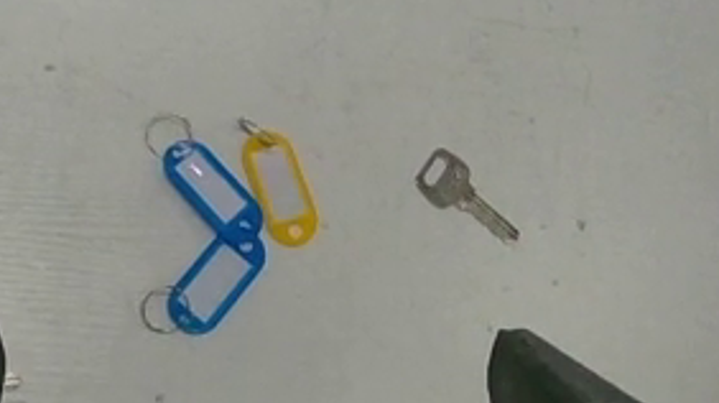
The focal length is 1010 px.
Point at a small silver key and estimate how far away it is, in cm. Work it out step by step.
Position in the image: (444, 179)
Edge pixels: (425, 160), (506, 241)
Span in pixels = √((506 - 425)² + (241 - 160)²) = 115 px
True span ≈ 5.0 cm
Distance from the camera = focal length · true span / span in pixels = 1010 · 5.0 / 115 = 43.9 cm
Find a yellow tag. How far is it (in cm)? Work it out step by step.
Position in the image: (274, 174)
Edge pixels: (256, 125), (301, 242)
Span in pixels = √((301 - 256)² + (242 - 125)²) = 125 px
True span ≈ 5.1 cm
Distance from the camera = focal length · true span / span in pixels = 1010 · 5.1 / 125 = 41.2 cm
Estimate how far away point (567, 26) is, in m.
0.468
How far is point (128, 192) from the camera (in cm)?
38.8
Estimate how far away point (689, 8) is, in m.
0.494
